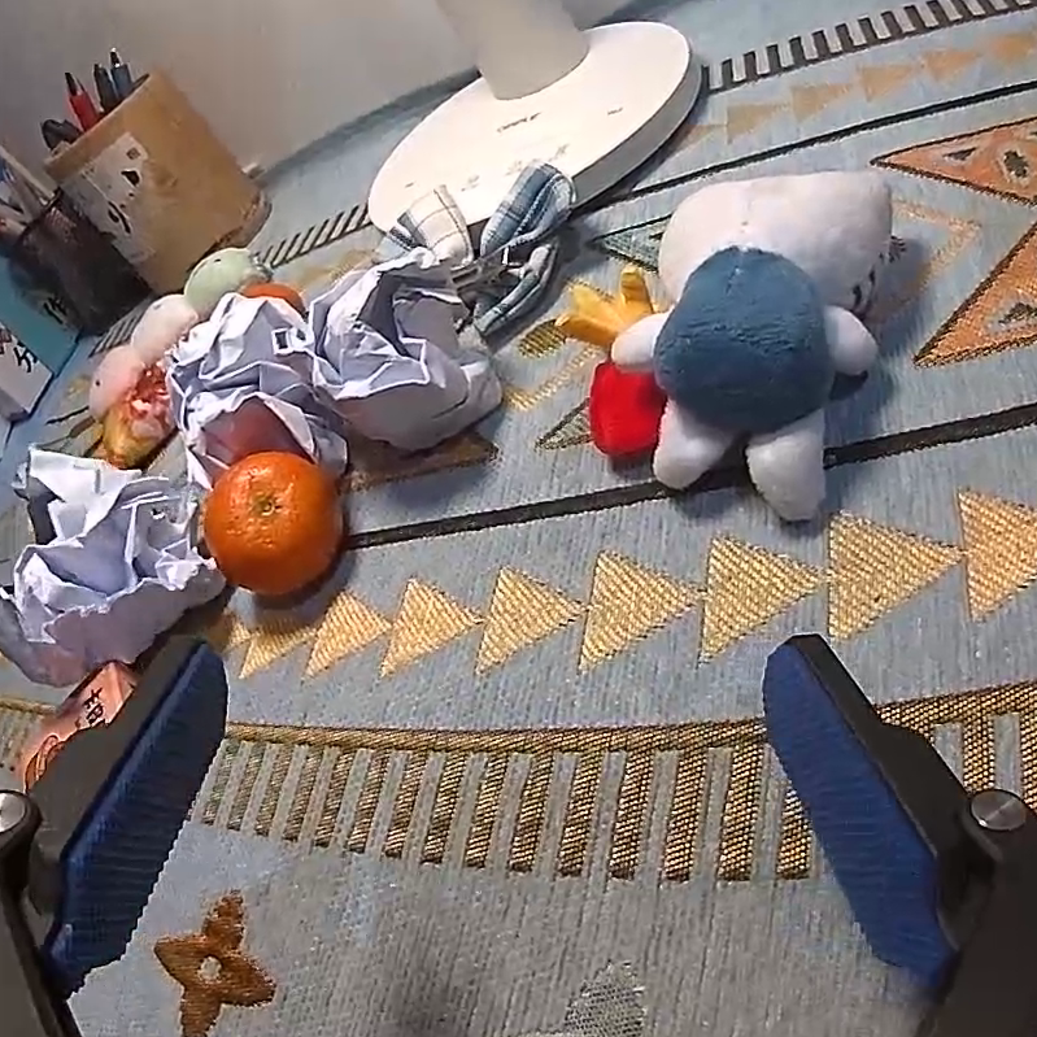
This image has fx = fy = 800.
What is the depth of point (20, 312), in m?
0.51
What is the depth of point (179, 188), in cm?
42.6
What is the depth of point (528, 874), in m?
0.14
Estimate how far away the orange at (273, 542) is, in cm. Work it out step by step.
Real size ≈ 4.0 cm
Edges: (273, 452), (273, 596)
Size in pixels = 596 - 452 = 144 px
Distance = focal length · real size / size in pixels = 800 · 4.0 / 144 = 22.2 cm
